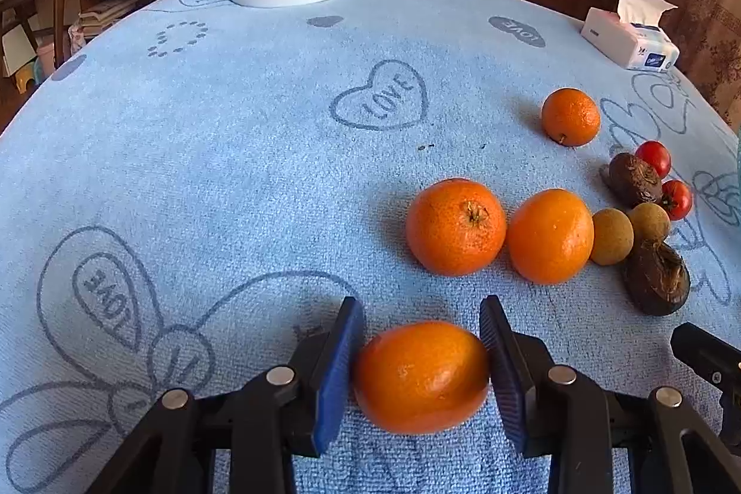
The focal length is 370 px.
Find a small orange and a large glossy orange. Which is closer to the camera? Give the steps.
Small orange: at (419, 379), depth ≈ 8.9 cm
Large glossy orange: at (455, 224), depth ≈ 13.1 cm
Comparison: 8.9 < 13.1
Closer: small orange
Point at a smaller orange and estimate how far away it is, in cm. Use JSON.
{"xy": [567, 116], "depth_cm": 21.2}
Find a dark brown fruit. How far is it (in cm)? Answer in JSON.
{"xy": [656, 280], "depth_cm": 14.5}
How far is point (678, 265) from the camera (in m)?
0.147
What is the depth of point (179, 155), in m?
0.157
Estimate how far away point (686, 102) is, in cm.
36.7
